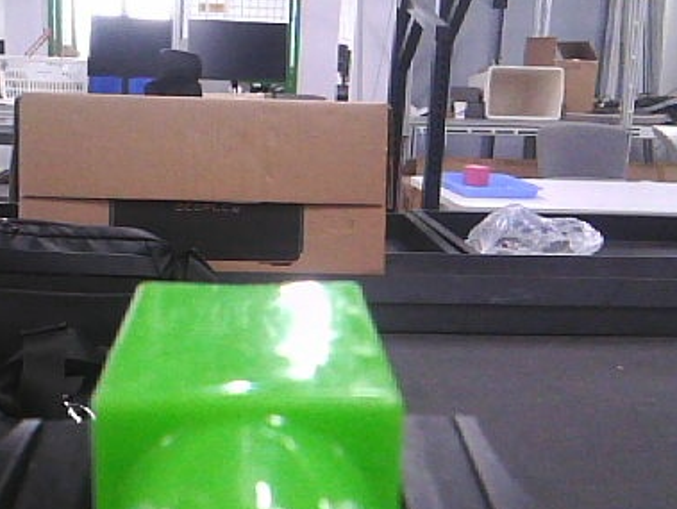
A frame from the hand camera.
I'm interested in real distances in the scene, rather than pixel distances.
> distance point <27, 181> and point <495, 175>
181 cm
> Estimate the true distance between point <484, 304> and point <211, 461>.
107 cm
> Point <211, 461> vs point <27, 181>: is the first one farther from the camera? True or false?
false
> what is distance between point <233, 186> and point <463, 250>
80 cm
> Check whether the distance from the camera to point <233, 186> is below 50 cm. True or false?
false
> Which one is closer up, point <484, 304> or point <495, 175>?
point <484, 304>
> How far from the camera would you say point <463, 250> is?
178 cm
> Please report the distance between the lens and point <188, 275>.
95 cm
